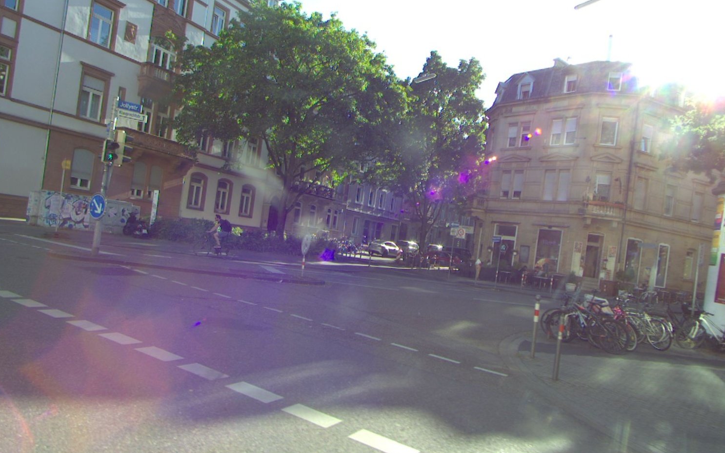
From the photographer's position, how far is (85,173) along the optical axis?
27274 mm

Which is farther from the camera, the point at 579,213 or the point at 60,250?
the point at 579,213

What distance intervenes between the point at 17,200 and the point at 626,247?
34.9 meters

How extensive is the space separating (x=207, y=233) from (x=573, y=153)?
23369mm

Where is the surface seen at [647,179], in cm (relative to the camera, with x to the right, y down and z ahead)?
(1854, -292, 3130)

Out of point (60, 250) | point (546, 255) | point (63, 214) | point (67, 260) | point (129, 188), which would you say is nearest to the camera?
point (67, 260)

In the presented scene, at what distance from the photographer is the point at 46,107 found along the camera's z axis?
82.9 ft

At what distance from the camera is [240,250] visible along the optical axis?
2064 centimetres

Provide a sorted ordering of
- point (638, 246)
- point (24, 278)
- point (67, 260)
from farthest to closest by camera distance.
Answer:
point (638, 246) → point (67, 260) → point (24, 278)

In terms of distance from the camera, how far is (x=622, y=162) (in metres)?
30.4

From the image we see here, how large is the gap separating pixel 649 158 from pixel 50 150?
35518mm

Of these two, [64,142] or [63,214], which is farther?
[64,142]

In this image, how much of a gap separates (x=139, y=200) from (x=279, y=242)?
8.94 meters

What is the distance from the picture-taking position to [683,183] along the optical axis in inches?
1279

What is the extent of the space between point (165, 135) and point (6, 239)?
16.8 metres

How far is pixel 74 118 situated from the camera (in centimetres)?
2627

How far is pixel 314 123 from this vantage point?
22.7 meters

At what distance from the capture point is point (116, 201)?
27.1 metres

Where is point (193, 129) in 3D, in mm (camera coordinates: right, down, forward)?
(-8844, -4870, 25314)

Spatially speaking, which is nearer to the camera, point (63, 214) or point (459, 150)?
point (63, 214)

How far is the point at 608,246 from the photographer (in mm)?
30362

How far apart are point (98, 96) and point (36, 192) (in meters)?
6.25

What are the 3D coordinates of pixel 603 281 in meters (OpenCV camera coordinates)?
(15.18, 3.36, 30.19)
